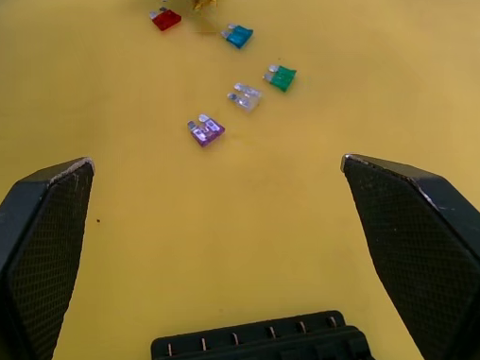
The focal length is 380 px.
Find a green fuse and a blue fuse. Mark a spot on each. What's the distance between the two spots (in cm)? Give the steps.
Green fuse: at (282, 77), depth: about 25.1 cm
Blue fuse: at (239, 34), depth: about 26.5 cm
Offset across the image: about 4.2 cm
Depth offset = 26.5 - 25.1 = 1.4 cm
Distance = sqrt(offset across the image^2 + depth offset^2) = sqrt(4.2^2 + 1.4^2) = 4.4 cm
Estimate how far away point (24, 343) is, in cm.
6.3
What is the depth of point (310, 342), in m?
0.155
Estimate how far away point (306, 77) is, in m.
0.259
